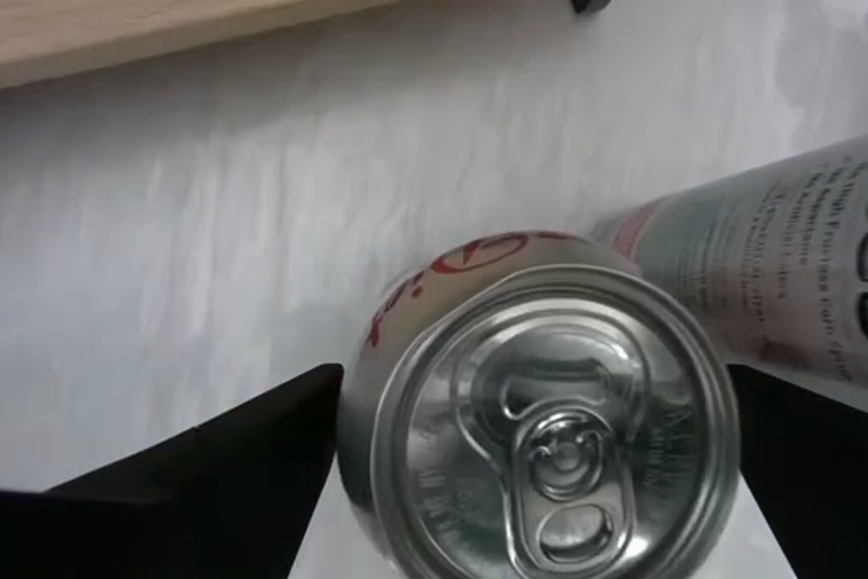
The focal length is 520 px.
Relative to the gripper, how far over to the left or right is the white printed can located at (831, 209)?
[A] 1.9 inches to the right [B] 1.9 inches to the left
-> [A]
Compute the up-down displacement of the white printed can located at (831, 209) from the gripper's pointing axis in the gripper's frame.
[A] 1.5 inches up [B] 1.5 inches down
-> [A]
